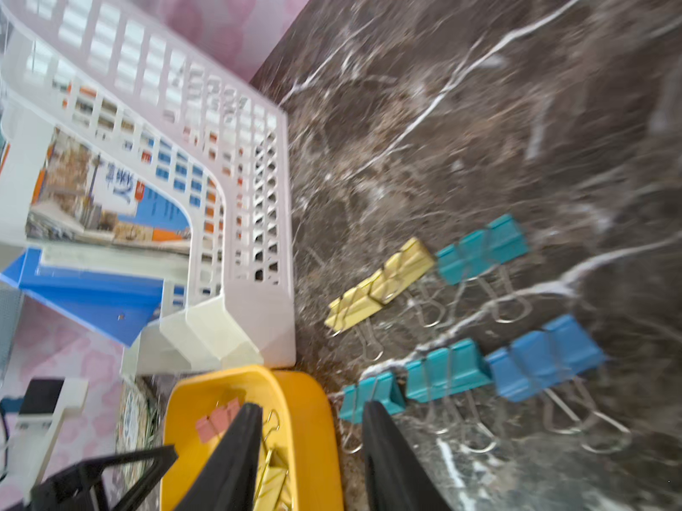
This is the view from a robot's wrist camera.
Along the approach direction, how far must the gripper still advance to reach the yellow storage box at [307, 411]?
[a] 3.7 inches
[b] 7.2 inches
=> [a]
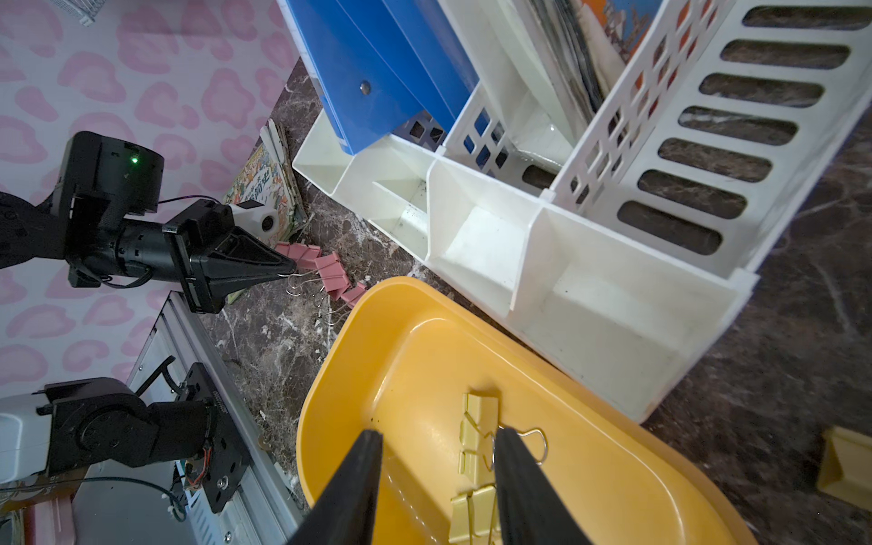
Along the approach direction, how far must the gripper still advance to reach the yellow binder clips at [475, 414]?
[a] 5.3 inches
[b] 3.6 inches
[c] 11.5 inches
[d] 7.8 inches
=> [b]
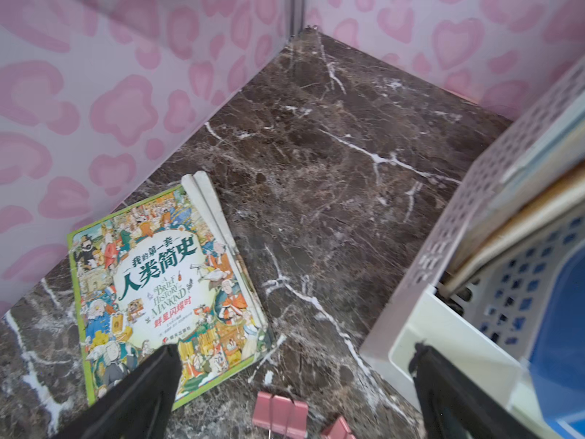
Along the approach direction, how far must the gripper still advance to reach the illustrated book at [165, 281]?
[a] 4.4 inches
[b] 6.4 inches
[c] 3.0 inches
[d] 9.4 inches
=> [b]
